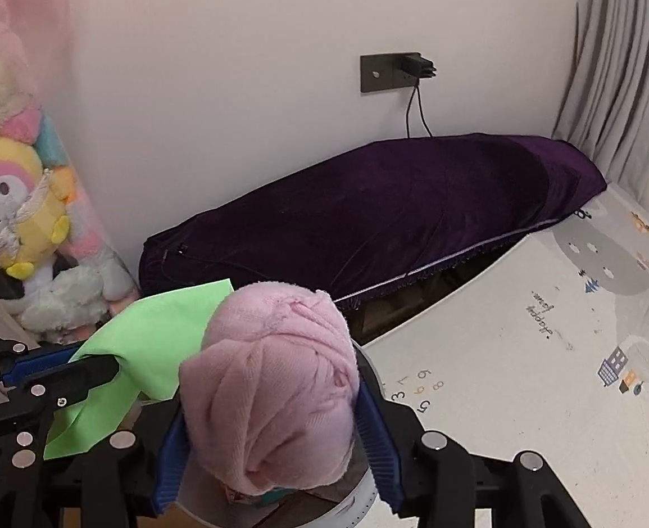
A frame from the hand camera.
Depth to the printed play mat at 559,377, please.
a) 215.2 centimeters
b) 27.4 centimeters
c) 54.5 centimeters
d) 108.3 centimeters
c
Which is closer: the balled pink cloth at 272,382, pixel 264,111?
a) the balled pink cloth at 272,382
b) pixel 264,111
a
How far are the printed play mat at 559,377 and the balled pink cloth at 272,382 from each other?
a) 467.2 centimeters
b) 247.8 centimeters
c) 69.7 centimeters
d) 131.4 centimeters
c
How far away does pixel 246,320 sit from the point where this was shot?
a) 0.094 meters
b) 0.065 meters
a
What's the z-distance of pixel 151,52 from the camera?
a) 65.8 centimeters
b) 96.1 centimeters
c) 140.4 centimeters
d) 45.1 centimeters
d
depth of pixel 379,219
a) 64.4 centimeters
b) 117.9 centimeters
a
